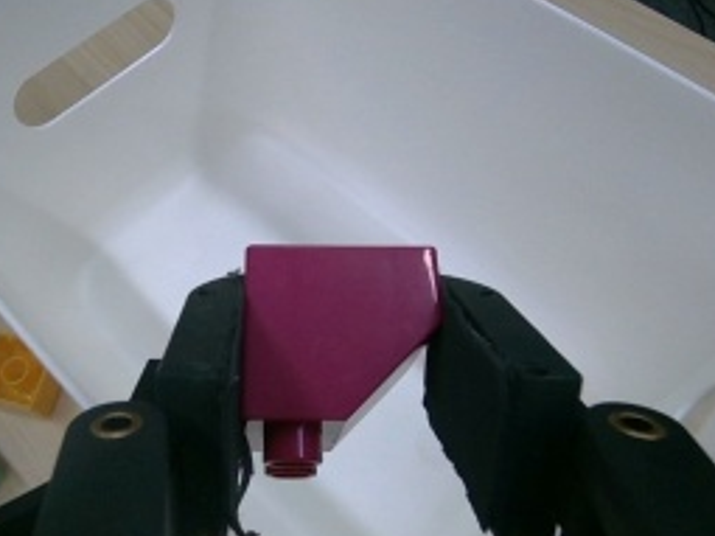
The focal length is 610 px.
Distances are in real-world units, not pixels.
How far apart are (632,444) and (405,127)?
0.778 ft

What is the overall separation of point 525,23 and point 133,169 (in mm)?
193

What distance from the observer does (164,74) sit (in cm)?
28.2

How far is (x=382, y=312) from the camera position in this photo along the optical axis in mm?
85

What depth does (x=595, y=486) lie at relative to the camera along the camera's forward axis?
65 mm

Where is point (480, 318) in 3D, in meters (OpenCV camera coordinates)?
(0.016, 0.007, 0.083)

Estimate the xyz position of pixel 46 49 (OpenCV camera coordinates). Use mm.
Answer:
(-120, -84, 223)

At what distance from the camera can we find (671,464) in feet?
0.210

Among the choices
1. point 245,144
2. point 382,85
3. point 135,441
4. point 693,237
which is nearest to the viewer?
point 135,441

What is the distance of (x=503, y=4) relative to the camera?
21.4 centimetres

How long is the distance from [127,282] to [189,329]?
24.9 cm

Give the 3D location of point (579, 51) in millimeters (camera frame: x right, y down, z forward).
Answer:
(71, -70, 208)

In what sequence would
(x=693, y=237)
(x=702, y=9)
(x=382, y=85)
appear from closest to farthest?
(x=693, y=237), (x=382, y=85), (x=702, y=9)

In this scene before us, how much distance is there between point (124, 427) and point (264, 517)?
0.705ft

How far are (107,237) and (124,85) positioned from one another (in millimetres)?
82

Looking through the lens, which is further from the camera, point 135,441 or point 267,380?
point 267,380

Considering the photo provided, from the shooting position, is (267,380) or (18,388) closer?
(267,380)

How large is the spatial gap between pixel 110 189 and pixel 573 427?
0.273 metres

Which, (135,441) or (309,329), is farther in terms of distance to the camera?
(309,329)

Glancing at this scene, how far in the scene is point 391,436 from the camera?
11.00 inches

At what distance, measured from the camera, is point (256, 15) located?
285 millimetres

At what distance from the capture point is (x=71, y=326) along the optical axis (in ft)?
0.938

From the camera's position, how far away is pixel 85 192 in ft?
0.927
